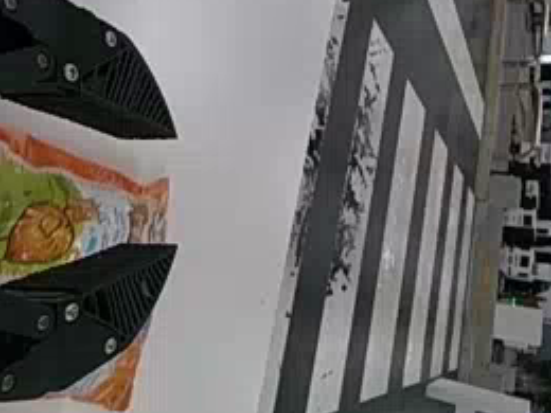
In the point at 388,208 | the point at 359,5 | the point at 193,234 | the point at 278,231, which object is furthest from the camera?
the point at 388,208

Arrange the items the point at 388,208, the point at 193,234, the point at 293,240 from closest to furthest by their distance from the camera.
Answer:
the point at 193,234
the point at 293,240
the point at 388,208

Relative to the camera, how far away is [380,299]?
10.096 feet

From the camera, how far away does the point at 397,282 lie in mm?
3385

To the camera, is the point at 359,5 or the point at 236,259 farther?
the point at 359,5

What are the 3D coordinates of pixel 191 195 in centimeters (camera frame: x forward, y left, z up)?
(44.0, 7.7, 1.0)

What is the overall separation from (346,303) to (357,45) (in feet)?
4.76

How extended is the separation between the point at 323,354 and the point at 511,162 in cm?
512.3

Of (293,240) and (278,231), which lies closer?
(278,231)

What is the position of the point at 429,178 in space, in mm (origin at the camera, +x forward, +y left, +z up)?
(3939, -1355, 242)

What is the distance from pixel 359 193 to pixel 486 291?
16.427 ft

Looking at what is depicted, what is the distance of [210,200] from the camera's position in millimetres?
464

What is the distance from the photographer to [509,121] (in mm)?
7650

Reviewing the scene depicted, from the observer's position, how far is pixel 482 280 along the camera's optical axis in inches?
256.31

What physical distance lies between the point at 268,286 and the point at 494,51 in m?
6.81

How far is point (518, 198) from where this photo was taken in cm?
621.3

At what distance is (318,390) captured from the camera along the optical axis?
2.40 meters

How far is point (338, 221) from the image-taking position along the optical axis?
243.5 cm

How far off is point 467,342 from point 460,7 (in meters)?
4.22

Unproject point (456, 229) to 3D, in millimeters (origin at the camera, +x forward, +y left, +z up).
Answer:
(5091, -2070, -267)

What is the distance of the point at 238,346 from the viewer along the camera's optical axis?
0.52 metres

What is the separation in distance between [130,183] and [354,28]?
7.860 feet

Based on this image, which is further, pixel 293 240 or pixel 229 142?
pixel 293 240
